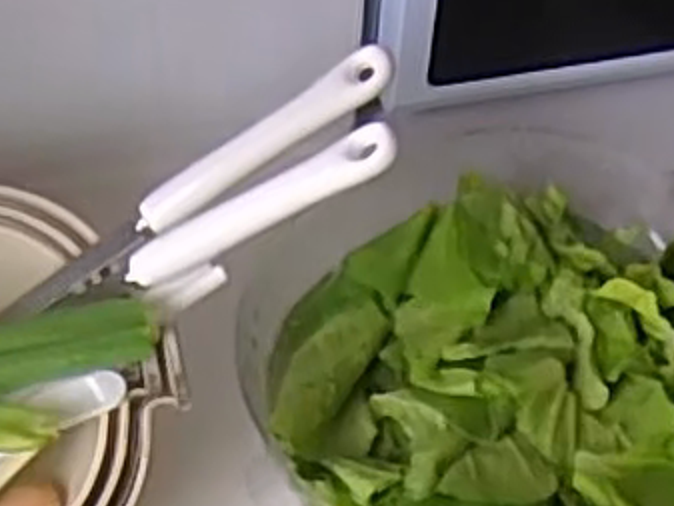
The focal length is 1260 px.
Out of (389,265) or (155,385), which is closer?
(155,385)

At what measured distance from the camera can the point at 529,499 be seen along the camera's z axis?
0.525 metres

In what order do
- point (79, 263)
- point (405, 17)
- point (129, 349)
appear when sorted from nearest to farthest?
point (129, 349), point (79, 263), point (405, 17)

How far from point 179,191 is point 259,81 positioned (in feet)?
0.443

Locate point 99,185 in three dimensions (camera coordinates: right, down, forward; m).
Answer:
(-0.131, -0.037, 0.694)

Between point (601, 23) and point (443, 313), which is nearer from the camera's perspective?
point (443, 313)

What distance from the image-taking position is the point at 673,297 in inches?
22.24

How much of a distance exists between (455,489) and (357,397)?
67 mm

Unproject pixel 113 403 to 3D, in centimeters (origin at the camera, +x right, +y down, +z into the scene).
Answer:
(-9.3, 6.2, 52.1)

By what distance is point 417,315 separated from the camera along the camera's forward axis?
0.590 m

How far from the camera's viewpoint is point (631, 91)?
2.431ft

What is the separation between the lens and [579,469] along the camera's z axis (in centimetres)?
53.6

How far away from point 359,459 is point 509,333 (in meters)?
0.099

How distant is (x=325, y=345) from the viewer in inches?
22.92

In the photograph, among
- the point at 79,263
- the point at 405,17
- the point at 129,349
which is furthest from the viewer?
the point at 405,17

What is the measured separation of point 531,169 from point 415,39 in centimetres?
10.0

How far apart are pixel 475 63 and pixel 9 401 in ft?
1.027

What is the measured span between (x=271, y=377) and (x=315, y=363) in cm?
2.3

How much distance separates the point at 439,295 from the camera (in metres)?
0.584

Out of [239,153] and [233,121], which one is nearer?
[239,153]

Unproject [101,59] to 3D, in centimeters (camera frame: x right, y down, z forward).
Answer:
(-12.0, -9.8, 64.2)

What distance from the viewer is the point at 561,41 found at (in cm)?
69.3

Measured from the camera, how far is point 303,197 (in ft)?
1.699
